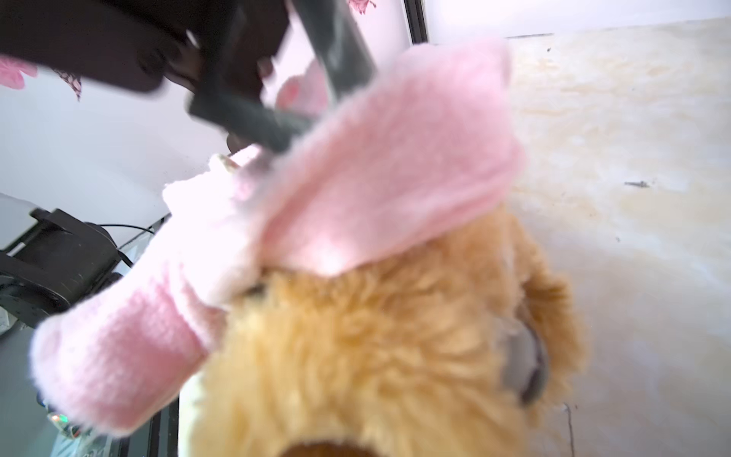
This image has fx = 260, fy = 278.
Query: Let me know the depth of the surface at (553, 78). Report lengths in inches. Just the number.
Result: 14
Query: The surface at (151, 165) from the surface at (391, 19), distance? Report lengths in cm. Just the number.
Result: 65
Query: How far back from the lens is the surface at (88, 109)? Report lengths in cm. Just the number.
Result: 46
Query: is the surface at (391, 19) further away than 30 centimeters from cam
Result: yes
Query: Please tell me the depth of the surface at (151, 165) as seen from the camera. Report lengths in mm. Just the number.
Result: 535
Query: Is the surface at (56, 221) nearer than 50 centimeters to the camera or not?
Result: yes
